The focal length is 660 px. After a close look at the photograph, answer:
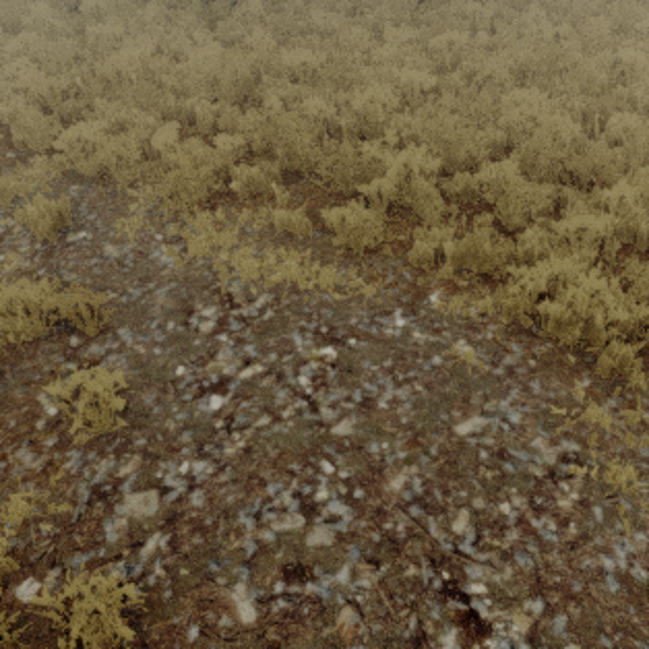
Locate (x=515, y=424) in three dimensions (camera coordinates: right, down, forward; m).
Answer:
(1.52, 0.77, 5.26)

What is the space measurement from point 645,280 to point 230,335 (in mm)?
3821

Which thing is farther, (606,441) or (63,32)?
(63,32)

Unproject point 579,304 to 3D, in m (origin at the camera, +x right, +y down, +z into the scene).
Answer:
(2.21, -0.19, 5.61)

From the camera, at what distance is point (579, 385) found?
18.0 feet

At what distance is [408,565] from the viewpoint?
4553mm

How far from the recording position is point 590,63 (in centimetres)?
884

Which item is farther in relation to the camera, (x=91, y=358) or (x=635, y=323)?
(x=91, y=358)

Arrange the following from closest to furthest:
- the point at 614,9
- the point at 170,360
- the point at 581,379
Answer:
1. the point at 581,379
2. the point at 170,360
3. the point at 614,9

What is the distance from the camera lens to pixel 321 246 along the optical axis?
703 cm

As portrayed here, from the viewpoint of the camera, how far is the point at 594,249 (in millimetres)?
6627

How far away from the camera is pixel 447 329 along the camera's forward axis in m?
6.05

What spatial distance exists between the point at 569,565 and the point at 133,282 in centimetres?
470

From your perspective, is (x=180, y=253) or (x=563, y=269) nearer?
(x=563, y=269)

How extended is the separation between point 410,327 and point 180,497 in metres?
2.44

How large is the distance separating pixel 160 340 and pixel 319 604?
2.83m

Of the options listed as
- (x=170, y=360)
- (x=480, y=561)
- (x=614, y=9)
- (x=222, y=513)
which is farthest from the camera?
(x=614, y=9)

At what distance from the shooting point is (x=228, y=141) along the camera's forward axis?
27.2ft

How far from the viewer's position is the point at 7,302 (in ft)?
19.7

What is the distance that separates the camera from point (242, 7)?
36.2 ft

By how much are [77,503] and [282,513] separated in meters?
1.50

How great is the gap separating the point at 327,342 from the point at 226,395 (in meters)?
1.02

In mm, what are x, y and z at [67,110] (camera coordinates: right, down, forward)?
(-3681, -3104, 9396)
